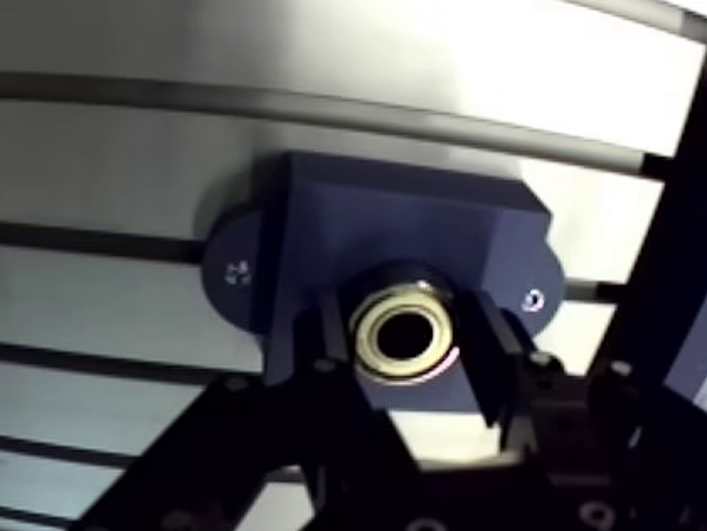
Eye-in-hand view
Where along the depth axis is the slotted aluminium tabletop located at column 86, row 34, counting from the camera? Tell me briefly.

Around 16.0 cm.

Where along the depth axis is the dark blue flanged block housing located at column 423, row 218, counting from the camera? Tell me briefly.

Around 17.4 cm.

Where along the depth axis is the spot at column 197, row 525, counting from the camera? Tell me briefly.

Around 9.9 cm.

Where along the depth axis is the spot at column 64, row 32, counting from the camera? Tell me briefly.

Around 15.9 cm.

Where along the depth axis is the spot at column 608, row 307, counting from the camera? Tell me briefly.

Around 22.8 cm.

